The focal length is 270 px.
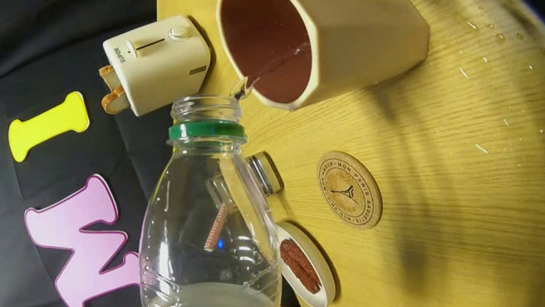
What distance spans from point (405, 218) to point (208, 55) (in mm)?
378

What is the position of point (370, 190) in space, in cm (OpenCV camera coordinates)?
(10.0, 3.8, 26.1)

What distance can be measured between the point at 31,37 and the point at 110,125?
1.790 feet

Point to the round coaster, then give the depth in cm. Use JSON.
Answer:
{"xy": [349, 189], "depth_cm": 29.3}

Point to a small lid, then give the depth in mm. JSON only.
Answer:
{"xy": [265, 172], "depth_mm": 430}

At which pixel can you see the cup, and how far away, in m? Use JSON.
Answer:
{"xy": [316, 31], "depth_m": 0.089}

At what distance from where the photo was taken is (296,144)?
0.370m

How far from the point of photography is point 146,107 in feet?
1.523

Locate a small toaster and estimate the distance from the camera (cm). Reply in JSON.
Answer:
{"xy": [157, 62], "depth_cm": 36.0}

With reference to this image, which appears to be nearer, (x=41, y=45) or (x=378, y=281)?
(x=378, y=281)

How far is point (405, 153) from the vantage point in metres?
0.215

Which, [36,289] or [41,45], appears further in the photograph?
[41,45]

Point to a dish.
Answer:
(306, 265)

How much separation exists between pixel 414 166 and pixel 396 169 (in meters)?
0.022

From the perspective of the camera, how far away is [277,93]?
0.143 m

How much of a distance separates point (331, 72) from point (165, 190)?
0.086 metres

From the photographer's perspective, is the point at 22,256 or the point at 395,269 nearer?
the point at 395,269

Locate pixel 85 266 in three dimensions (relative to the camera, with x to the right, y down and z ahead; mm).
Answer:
(-454, 308, 498)

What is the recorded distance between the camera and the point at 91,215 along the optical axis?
54.2 cm

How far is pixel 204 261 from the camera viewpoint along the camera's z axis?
86 mm

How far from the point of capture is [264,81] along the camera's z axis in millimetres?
154

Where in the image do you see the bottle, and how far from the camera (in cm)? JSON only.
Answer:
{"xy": [210, 264], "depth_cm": 8.6}

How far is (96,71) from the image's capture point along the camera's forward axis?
0.669 meters
